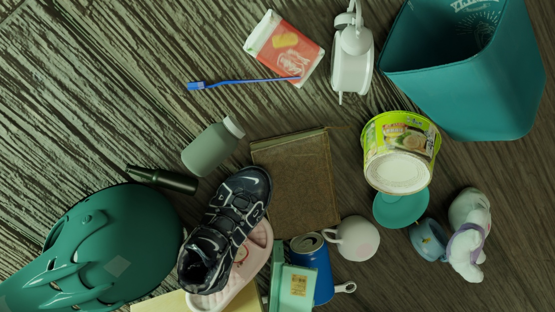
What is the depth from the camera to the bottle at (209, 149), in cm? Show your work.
Opposite edges: (187, 168), (238, 122)
Real size across the line of sight ≈ 11.8 cm
Size in the image = √((238 − 187)² + (168 − 122)²) = 69 px
Focal length ≈ 460 px
Distance = focal length × real size / size in the image = 460 × 11.8 / 69 = 78.7 cm
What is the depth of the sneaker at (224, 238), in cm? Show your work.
Opposite edges: (260, 166), (189, 293)
Real size across the line of sight ≈ 24.2 cm
Size in the image = √((260 − 189)² + (293 − 166)²) = 145 px
Distance = focal length × real size / size in the image = 460 × 24.2 / 145 = 76.8 cm
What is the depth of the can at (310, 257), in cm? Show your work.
Opposite edges: (305, 233), (318, 305)
Real size across the line of sight ≈ 15.2 cm
Size in the image = √((318 − 305)² + (305 − 233)²) = 73 px
Distance = focal length × real size / size in the image = 460 × 15.2 / 73 = 95.8 cm
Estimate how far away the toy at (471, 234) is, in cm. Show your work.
Opposite edges: (472, 187), (467, 281)
Real size across the line of sight ≈ 19.5 cm
Size in the image = √((472 − 467)² + (281 − 187)²) = 94 px
Distance = focal length × real size / size in the image = 460 × 19.5 / 94 = 95.4 cm
